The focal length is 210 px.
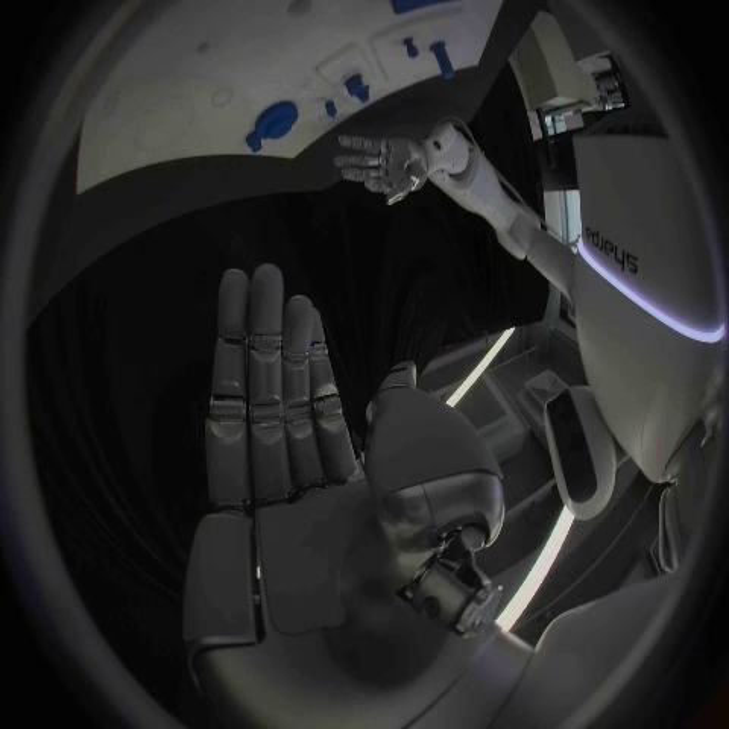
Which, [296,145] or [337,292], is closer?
[296,145]

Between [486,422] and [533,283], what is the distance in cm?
163.7

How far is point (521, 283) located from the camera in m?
1.135

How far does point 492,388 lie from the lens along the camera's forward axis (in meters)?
2.553

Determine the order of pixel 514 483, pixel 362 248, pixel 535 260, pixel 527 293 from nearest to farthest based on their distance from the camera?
pixel 535 260, pixel 362 248, pixel 527 293, pixel 514 483

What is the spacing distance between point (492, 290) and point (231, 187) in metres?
1.575

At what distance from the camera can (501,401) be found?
92.85 inches

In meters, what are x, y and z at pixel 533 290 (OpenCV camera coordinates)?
(1.259, -0.417, 1.114)

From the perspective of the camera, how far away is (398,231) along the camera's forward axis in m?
0.888

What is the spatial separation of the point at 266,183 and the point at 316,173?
17.0 centimetres

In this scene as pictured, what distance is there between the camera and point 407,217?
886 millimetres

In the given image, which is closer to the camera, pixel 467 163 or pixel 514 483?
pixel 467 163

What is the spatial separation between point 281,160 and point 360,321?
71.3 centimetres

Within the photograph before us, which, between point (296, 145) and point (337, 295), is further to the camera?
point (337, 295)

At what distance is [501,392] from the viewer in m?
2.440

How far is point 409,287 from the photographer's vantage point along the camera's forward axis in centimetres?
107.8

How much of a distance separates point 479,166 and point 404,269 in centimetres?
72.3

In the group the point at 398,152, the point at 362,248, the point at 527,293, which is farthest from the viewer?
the point at 527,293

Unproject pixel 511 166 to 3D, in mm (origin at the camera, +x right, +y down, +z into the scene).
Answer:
(954, -988, 834)

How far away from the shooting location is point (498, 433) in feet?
6.863

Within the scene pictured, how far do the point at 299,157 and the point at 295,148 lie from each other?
51mm

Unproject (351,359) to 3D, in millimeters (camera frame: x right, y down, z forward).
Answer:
(-36, -17, 1048)

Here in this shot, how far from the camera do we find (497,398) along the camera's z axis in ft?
7.941
